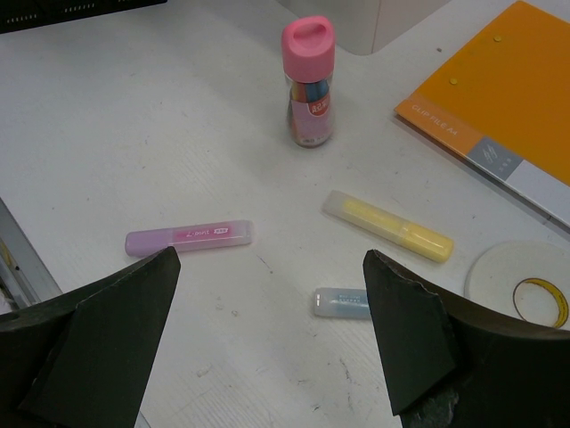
<question>If the photo were rotated 180 degrees, would the blue highlighter at <340, 302> be to the left or right of the pink highlighter at <189, 237>? Format: JSON</question>
<answer>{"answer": "left"}</answer>
<question>Which direction in the camera image, left or right, would you advise sending the gripper so it ends up nearer the pink highlighter at <189, 237>? Format: JSON</question>
<answer>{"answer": "left"}</answer>
<question>Going from the bottom of the image toward the top, which do you get to later: the folder or the blue highlighter at <340, 302>? Format: JSON</question>
<answer>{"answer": "the folder"}</answer>
<question>Tallying items from right to left across the image, does the blue highlighter at <340, 302> get tallied before the tape roll? Format: JSON</question>
<answer>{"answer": "no"}</answer>
<question>When packing items in order from the camera's right side to its left side, would the gripper be packed before the tape roll? Format: JSON</question>
<answer>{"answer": "no"}</answer>
